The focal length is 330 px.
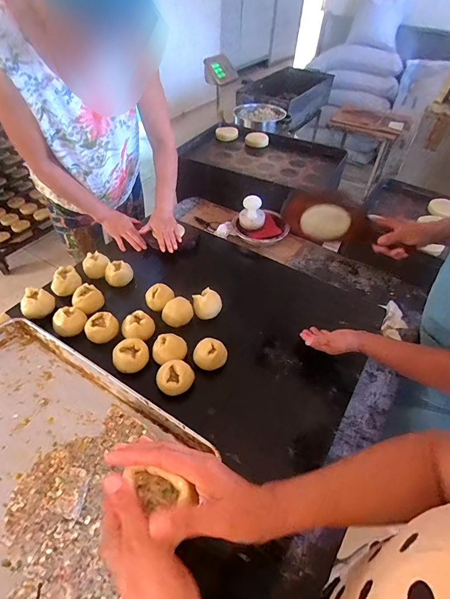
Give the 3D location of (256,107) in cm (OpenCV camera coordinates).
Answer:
(19.1, -117.5, 201.3)

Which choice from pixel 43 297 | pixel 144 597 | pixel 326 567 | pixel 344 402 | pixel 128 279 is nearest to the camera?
pixel 144 597

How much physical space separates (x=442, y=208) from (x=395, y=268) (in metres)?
0.380

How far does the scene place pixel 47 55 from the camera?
789 millimetres

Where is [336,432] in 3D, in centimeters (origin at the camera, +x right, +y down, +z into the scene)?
(23.6, 28.2, 69.4)

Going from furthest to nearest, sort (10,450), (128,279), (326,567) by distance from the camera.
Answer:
(128,279) > (10,450) > (326,567)

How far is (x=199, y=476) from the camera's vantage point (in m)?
0.298

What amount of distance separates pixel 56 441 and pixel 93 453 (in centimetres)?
12.3

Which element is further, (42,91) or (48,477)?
(42,91)

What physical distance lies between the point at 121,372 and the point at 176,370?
15.0 centimetres

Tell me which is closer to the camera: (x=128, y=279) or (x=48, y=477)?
(x=48, y=477)

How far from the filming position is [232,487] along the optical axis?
30.2cm

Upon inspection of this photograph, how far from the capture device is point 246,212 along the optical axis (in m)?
1.067

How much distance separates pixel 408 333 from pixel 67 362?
0.862 m

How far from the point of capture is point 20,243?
1.948m

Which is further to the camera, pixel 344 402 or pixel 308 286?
pixel 308 286

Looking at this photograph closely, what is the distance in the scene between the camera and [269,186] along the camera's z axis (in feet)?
3.725

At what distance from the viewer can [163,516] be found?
26.1 centimetres

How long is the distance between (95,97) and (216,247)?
0.544 m

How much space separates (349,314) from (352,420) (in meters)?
0.337

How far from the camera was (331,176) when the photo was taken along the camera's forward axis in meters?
1.286

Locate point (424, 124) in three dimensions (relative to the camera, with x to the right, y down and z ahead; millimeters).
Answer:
(1412, -1238, 2327)

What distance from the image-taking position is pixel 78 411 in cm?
69.1
